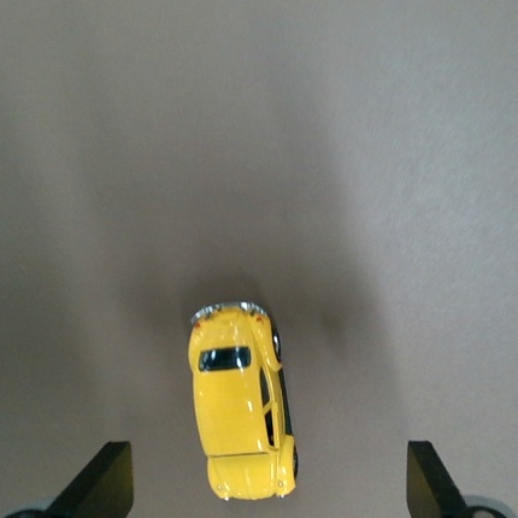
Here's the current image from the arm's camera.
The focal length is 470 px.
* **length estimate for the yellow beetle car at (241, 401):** 4.1 in.
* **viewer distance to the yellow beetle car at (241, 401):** 8.8 in.
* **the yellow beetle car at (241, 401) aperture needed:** 1.9 in.
